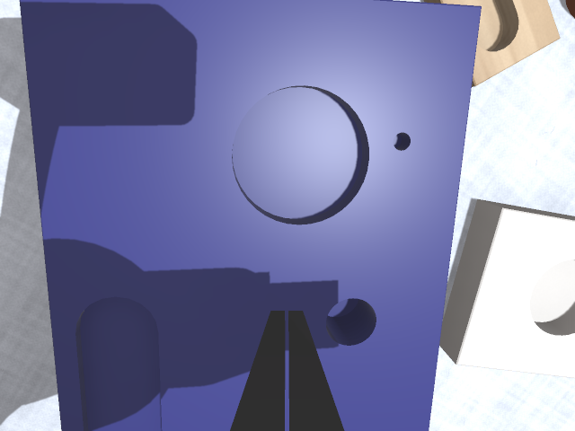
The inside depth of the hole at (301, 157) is 0.9 cm.
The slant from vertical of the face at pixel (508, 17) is 0°.
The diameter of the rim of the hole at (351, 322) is 1.9 cm.
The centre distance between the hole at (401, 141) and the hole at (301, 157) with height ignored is 3.4 cm.
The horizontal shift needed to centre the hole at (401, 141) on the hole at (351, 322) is 6.6 cm.
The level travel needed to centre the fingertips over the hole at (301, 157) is 4.7 cm.
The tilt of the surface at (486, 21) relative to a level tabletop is 0°.
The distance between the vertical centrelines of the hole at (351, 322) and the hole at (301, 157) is 6.2 cm.
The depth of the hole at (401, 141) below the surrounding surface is 0.8 cm.
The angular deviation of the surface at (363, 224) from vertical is 90°.
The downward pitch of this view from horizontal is 75°.
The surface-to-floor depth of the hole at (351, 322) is 2.3 cm.
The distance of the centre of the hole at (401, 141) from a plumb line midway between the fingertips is 6.6 cm.
